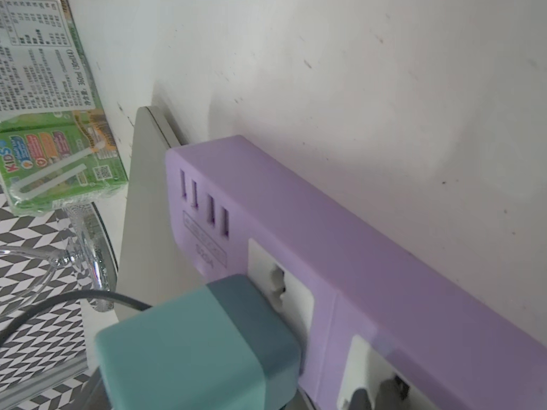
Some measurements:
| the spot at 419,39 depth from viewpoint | 9 cm. |
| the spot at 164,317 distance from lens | 12 cm. |
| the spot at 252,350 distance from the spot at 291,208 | 4 cm. |
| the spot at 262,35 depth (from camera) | 14 cm. |
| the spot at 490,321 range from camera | 9 cm. |
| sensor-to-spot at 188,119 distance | 20 cm. |
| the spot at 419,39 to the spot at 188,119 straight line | 14 cm. |
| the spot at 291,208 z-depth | 12 cm. |
